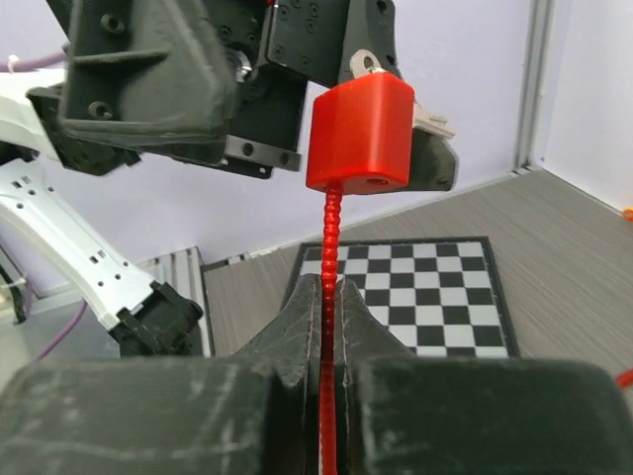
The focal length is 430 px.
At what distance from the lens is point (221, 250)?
0.854 m

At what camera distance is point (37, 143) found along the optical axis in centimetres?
33.5

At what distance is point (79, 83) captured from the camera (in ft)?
0.473

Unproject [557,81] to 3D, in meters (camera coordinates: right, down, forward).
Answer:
(0.461, -0.298, 0.789)

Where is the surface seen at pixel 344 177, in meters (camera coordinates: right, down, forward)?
(0.009, -0.018, 0.128)

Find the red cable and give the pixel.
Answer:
[330, 230]

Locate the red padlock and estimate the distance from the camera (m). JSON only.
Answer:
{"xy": [360, 134], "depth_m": 0.124}

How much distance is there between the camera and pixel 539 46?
0.784 meters

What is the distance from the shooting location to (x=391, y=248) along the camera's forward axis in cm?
69.8

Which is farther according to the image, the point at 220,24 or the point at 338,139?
the point at 220,24

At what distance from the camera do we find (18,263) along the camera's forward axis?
2.412 ft

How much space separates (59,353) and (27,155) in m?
0.331

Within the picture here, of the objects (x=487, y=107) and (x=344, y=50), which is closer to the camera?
(x=344, y=50)

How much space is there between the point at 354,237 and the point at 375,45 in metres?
0.585

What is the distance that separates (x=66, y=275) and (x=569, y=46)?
33.93 inches

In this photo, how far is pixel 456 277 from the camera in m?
0.618

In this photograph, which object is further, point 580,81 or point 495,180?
point 495,180

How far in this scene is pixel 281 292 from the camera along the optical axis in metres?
0.685

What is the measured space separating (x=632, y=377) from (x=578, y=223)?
32.0cm
